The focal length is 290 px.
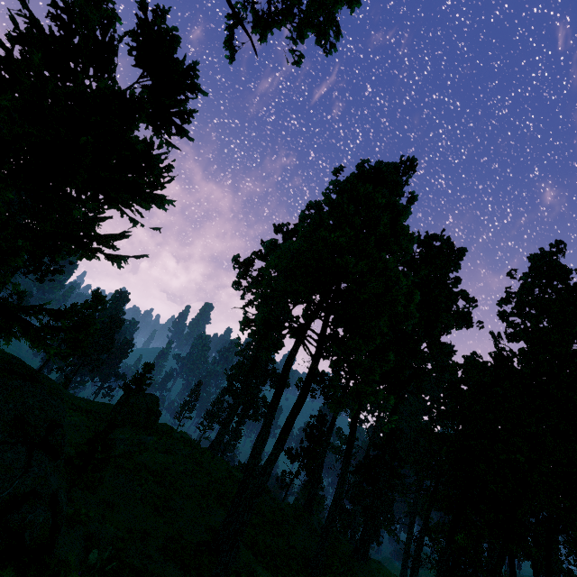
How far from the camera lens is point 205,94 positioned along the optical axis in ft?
34.2

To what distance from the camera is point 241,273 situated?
3391 cm

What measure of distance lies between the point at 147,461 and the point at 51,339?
52.0 feet

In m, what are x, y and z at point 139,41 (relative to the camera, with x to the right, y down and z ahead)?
(-5.00, -8.26, 9.66)

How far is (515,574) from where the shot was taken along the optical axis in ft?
72.0

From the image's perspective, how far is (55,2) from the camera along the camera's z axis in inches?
275

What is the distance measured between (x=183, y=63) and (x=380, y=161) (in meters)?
21.1

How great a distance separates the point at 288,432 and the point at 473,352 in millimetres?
47965

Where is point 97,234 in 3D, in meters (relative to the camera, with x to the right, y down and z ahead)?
(-6.28, -1.77, 9.51)

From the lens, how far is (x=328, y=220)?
1575 centimetres

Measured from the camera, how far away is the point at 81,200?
7070mm

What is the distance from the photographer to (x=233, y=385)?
6819cm

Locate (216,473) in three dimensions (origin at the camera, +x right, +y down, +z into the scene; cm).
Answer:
(-587, 1517, 2362)

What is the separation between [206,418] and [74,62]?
84.4m

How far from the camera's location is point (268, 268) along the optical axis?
46.9 feet

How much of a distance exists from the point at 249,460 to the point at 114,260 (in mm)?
13376

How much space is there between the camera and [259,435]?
17188 mm
